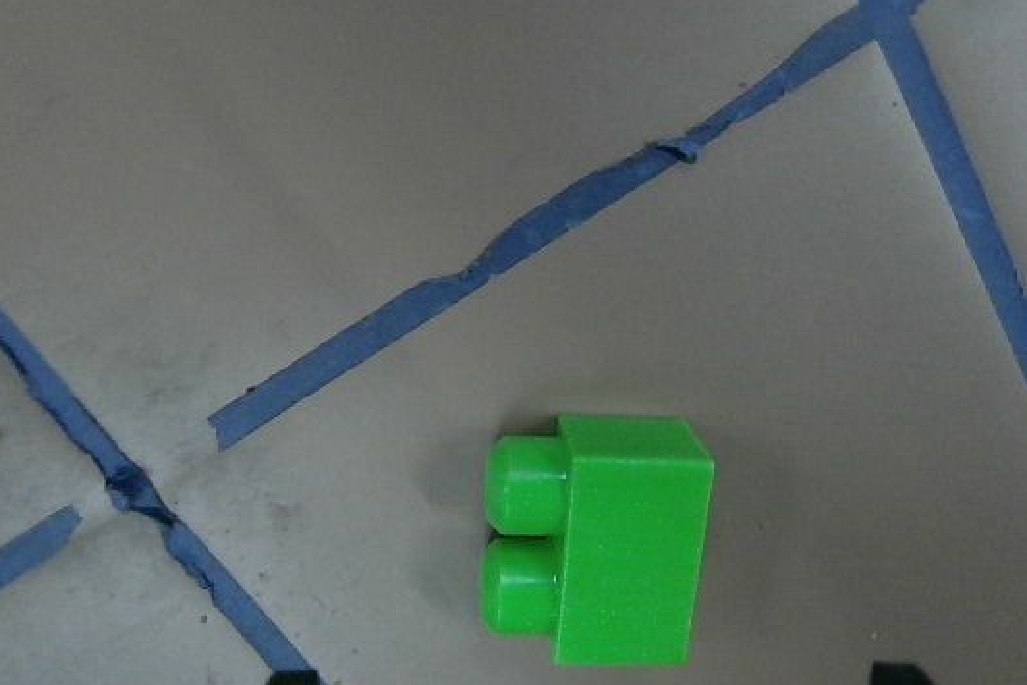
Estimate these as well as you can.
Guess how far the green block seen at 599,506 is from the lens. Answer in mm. ~232 mm.
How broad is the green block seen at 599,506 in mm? ~57 mm.
